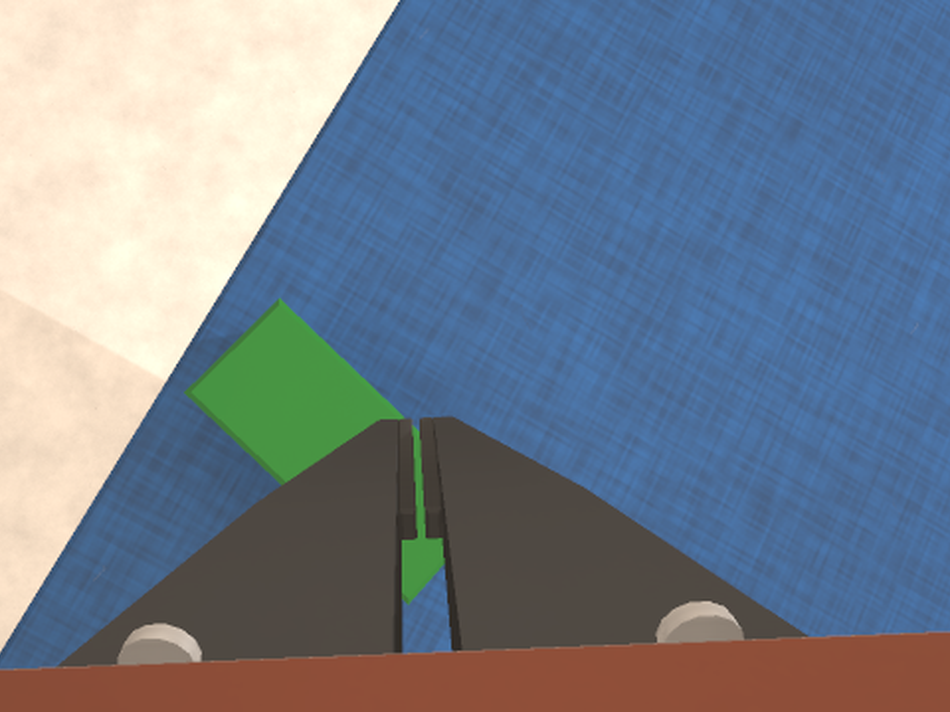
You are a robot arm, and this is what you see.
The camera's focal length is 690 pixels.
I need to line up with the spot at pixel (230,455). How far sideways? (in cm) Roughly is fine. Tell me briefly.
For the spot at pixel (230,455): 5 centimetres left.
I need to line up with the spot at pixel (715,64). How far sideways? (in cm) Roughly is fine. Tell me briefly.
For the spot at pixel (715,64): 10 centimetres right.
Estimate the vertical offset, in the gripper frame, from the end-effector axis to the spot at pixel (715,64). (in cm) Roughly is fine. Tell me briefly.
5 centimetres up.
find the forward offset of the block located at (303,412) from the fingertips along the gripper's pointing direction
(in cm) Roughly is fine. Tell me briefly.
5 centimetres along the approach axis.
